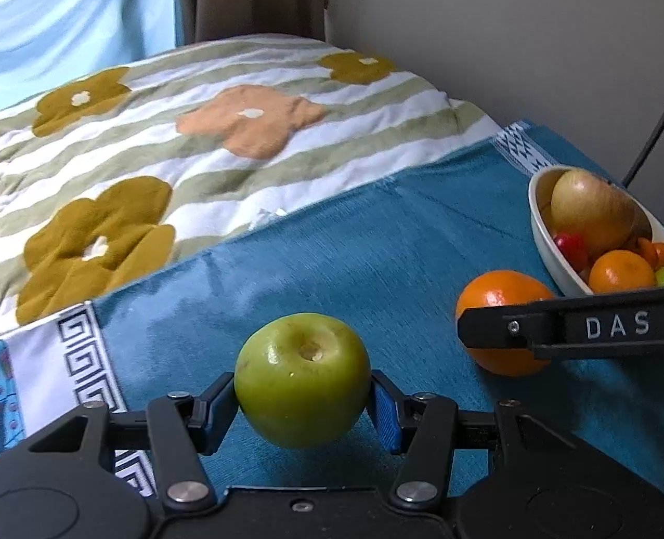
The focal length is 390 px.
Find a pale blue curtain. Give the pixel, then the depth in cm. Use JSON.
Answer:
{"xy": [23, 36], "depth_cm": 76.2}

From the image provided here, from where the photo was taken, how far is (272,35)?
1.113 m

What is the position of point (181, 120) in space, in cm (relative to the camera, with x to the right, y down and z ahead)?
(-28.9, -29.6, 68.1)

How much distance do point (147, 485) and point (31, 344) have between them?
114 mm

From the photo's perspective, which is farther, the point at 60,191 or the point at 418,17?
the point at 418,17

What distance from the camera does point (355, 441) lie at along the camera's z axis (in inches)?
6.78

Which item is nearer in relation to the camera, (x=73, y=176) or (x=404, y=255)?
(x=404, y=255)

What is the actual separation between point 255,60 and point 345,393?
997 mm

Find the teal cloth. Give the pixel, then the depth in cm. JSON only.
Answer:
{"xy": [361, 243], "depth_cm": 25.6}

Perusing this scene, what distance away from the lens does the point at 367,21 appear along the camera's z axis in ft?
3.631

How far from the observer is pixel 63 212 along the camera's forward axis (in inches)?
19.84

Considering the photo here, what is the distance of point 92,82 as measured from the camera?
77.0 cm

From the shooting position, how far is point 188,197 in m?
0.544

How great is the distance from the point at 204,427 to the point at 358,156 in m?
0.624

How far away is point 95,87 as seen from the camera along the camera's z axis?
29.90 inches

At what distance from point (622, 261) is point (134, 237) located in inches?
21.66

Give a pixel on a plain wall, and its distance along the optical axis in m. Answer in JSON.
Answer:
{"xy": [517, 10], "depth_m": 0.725}

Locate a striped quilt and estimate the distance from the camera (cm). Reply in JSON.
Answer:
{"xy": [153, 139], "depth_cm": 63.2}

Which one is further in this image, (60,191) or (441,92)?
(441,92)

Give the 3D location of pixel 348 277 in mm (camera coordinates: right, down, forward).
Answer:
(10, 5, 236)

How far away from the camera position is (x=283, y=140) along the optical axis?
2.224 ft
